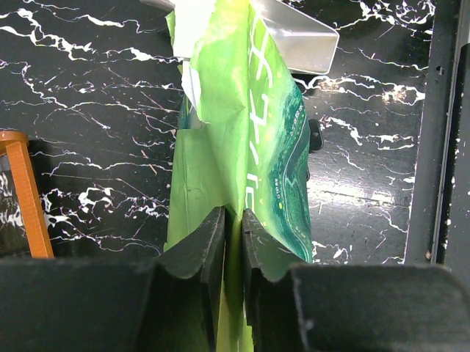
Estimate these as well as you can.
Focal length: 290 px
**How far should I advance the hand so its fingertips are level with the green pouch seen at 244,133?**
Around 2.3 cm to go.

